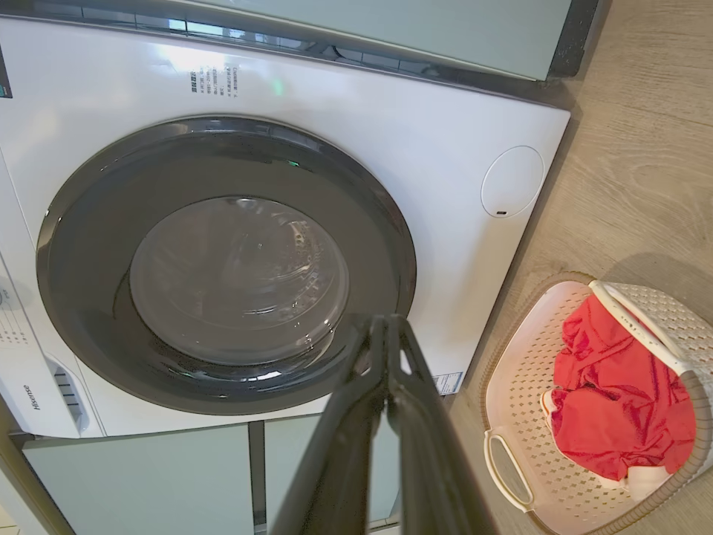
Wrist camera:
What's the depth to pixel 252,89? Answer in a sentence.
I'd estimate 16.2 inches.

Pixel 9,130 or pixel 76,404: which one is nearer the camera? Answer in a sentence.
It's pixel 9,130.

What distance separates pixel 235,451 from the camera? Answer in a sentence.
The camera is 28.9 inches from pixel 235,451.

